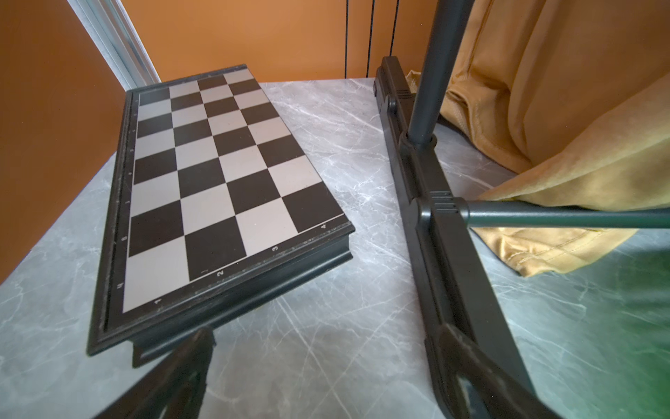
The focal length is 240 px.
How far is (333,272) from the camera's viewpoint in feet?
0.591

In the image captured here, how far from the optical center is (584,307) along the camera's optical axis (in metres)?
0.165

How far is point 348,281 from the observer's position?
0.576 ft

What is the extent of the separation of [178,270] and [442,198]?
0.183 m

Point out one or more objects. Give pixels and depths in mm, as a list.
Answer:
- chessboard [217, 181]: 192 mm

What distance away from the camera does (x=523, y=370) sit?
0.360ft

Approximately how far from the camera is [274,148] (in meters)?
0.217

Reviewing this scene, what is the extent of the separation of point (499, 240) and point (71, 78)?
1.609 feet

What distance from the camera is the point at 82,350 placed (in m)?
0.149

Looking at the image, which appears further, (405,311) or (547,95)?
(547,95)

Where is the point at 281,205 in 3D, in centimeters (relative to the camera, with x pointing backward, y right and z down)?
(-17.5, -4.1, -0.3)

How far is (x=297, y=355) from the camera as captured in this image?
0.484ft

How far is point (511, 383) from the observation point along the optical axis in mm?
71

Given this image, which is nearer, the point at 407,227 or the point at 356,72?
the point at 407,227

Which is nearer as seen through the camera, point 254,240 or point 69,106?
point 254,240

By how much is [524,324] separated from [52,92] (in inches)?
19.41

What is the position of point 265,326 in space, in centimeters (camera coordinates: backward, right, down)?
(-15.7, -4.7, 7.3)

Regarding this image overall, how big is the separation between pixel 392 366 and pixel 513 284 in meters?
0.106
